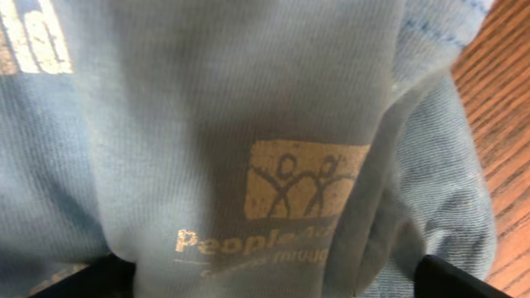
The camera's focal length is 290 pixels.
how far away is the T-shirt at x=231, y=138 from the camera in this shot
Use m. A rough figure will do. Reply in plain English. Depth: 0.06 metres.
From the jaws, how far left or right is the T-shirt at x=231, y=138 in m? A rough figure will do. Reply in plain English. It comes to 0.01 metres left.
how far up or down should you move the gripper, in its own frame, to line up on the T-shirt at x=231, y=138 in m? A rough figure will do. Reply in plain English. It's 0.05 metres up.
